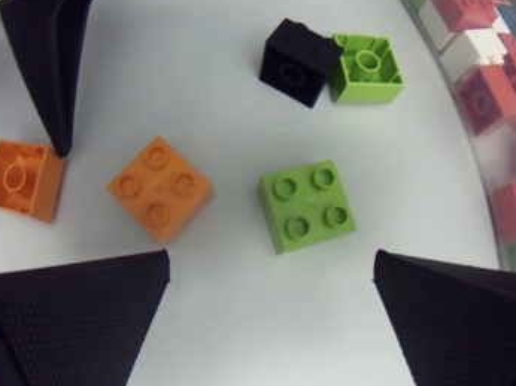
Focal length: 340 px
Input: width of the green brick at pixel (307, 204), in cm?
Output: Approximately 3.2 centimeters.
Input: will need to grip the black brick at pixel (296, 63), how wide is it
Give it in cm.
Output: Approximately 3.1 centimeters.
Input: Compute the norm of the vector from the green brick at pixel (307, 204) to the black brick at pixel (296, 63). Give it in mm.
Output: Approximately 61 millimeters.
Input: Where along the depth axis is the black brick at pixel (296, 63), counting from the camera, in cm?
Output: Approximately 14.3 centimeters.
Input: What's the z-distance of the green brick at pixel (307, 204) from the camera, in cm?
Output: Approximately 13.3 centimeters.
